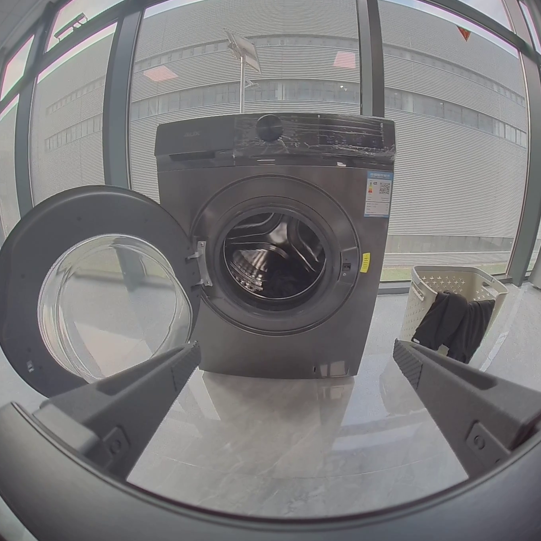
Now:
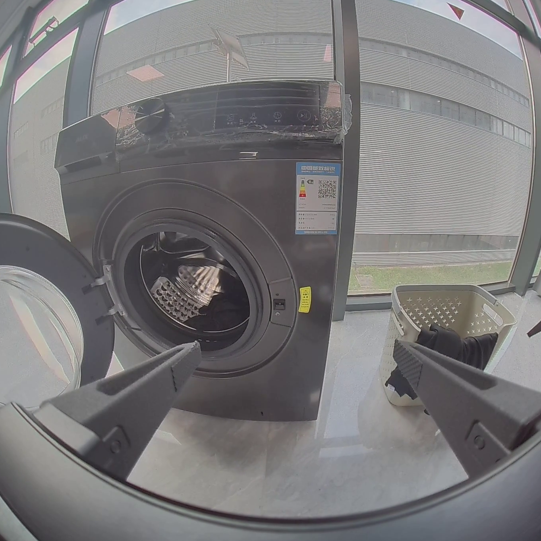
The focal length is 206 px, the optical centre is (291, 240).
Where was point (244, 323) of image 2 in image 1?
[311, 287]
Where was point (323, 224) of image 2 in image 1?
[381, 210]
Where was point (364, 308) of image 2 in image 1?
[383, 292]
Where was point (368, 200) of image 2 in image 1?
hidden
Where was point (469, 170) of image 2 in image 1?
[471, 175]
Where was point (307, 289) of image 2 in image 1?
[368, 254]
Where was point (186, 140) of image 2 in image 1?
[297, 149]
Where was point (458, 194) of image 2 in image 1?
[461, 196]
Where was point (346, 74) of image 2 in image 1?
[373, 94]
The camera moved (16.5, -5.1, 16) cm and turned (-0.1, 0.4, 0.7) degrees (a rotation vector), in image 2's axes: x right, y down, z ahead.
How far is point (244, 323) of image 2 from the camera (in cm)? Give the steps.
Match in image 1: (311, 287)
Lens distortion: small
Corrected for the turn = (311, 287) rotated by (0.1, -0.4, -0.7) degrees = (310, 286)
Parallax in x = 310 − 244 = 66 px
Pixels from centre = 310 − 291 = 19 px
Depth = (focal length × move right − pixels from centre × move ahead) / parallax = (206 × 16.5 − 19 × 16) / 66 = (3399 − 304) / 66 = 3095 / 66 = 46.9 cm
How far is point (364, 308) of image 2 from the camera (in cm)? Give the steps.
Match in image 1: (383, 292)
Lens distortion: too large to triangulate
Depth by eye ≈ 107.0 cm
